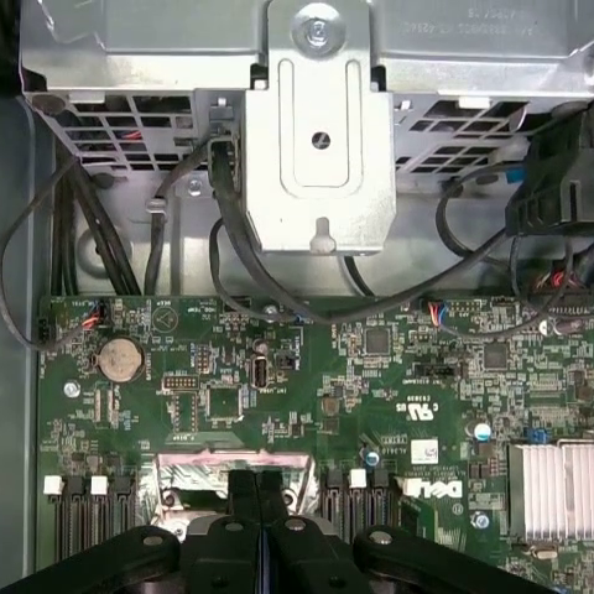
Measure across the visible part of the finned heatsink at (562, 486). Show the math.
Real size ≈ 4.3 cm
Opposite edges: (562, 446), (563, 539)
Size in the image = √((563 - 562)² + (539 - 446)²) = 93 px
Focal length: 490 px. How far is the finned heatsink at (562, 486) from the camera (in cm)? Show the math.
Depth = focal length × real size / size in the image = 490 × 4.3 / 93 = 22.7 cm
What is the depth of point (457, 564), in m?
0.097
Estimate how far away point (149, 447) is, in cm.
23.2
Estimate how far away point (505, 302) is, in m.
0.238
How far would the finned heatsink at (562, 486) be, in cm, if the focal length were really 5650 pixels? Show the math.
Depth = focal length × real size / size in the image = 5650 × 4.3 / 93 = 261.2 cm
